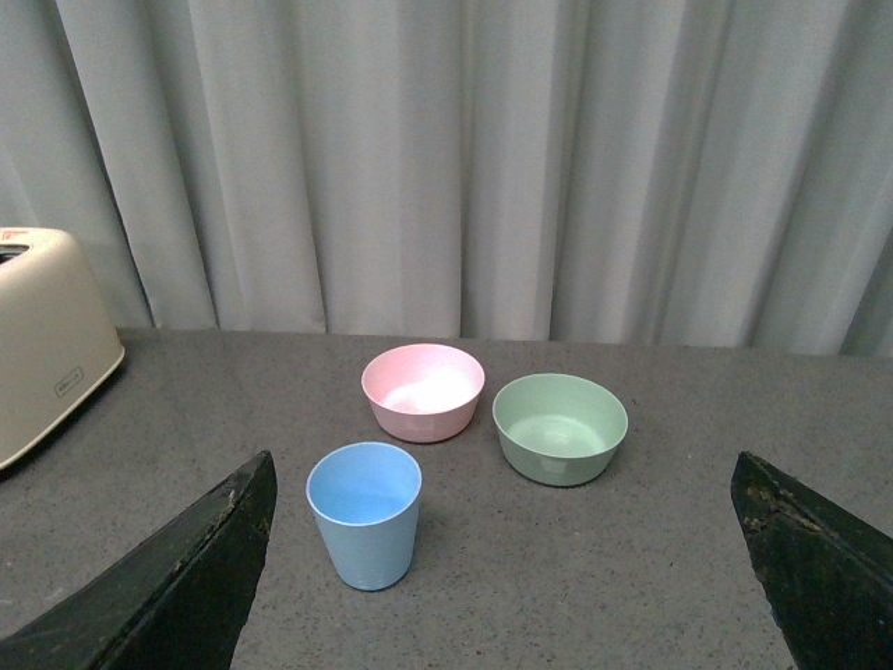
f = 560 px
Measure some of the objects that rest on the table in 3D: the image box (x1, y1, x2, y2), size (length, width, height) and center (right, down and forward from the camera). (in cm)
blue cup: [306, 442, 423, 590], [7.7, 7.6, 8.2], [-5.7, 13.5, 39.8] cm

